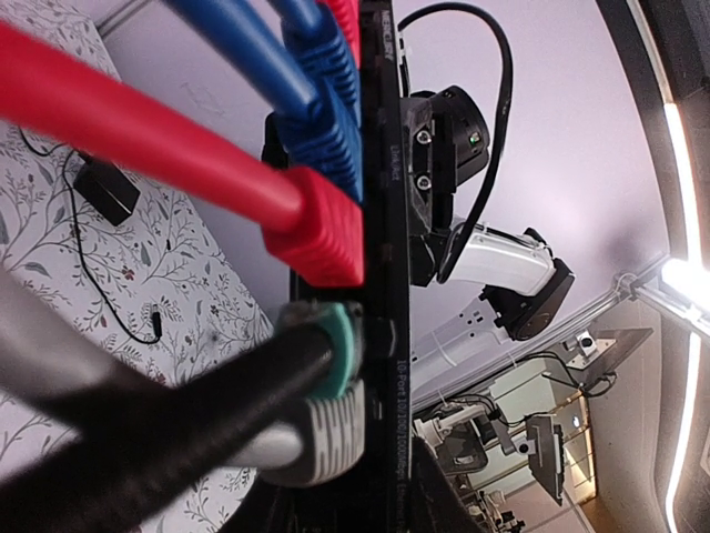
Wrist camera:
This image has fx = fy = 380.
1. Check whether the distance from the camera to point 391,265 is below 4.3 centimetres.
No.
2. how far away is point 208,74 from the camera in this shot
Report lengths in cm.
~58.3 centimetres.
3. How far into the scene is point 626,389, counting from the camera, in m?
~3.167 metres.
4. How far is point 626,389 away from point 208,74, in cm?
~446.1 centimetres.
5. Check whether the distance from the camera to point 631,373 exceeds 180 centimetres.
Yes.
